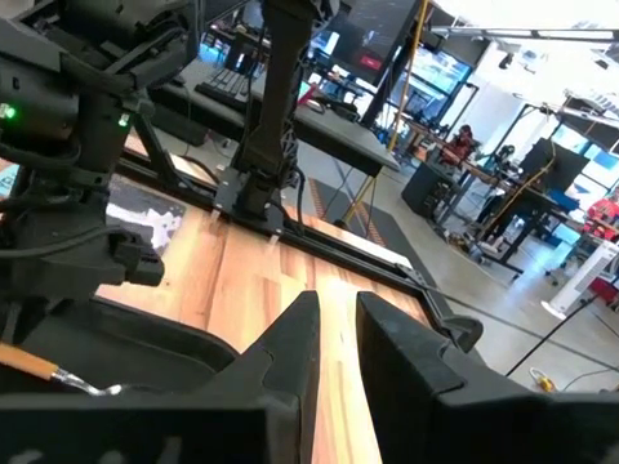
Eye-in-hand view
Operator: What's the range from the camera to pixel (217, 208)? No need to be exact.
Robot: roughly 0.68 metres
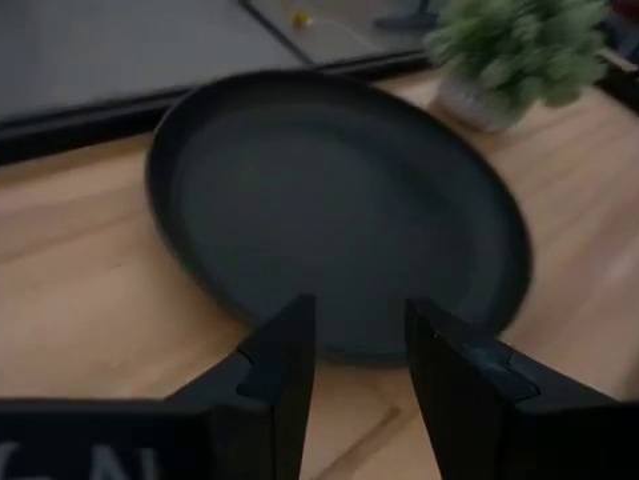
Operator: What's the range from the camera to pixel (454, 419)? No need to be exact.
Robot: roughly 0.08 metres
